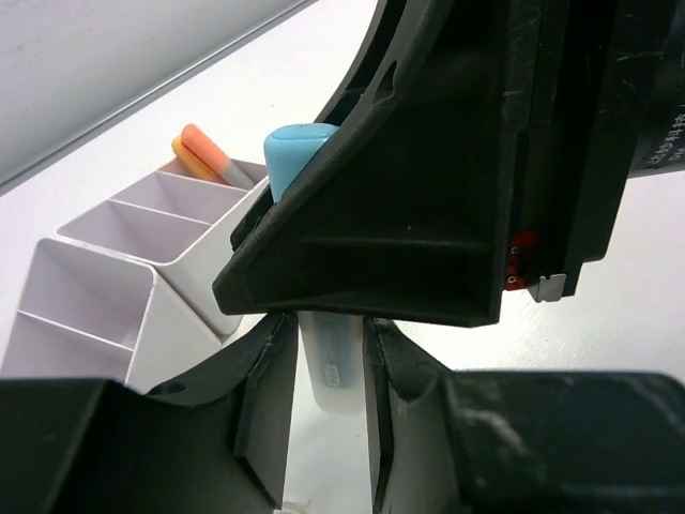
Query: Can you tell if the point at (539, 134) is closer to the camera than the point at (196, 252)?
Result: Yes
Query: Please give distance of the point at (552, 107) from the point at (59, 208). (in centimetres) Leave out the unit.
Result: 52.3
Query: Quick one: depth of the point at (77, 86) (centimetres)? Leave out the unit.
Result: 53.3
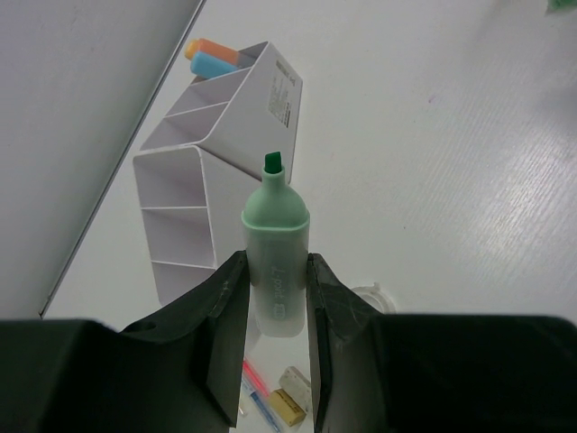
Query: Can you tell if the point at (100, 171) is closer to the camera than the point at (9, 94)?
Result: No
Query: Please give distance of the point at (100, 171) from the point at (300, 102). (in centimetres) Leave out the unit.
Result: 43.7
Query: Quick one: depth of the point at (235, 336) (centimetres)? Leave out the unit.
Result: 10.8
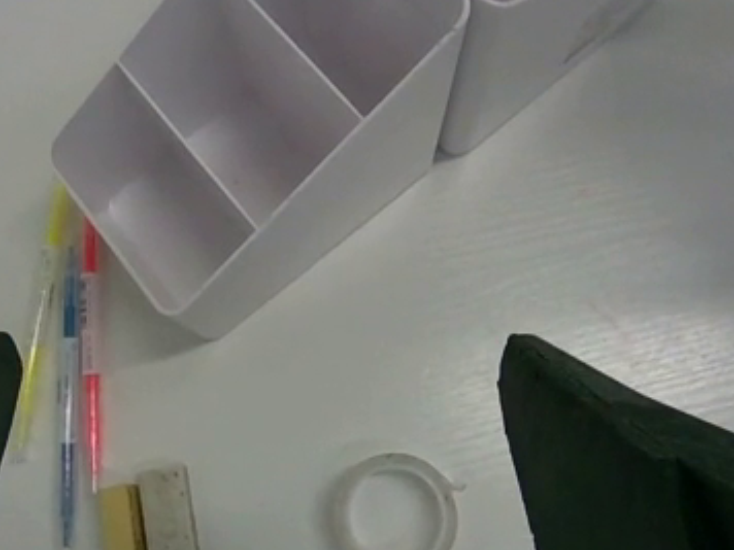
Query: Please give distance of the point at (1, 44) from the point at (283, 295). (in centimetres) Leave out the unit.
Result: 20.7
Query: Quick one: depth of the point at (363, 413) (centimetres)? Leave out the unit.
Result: 35.9
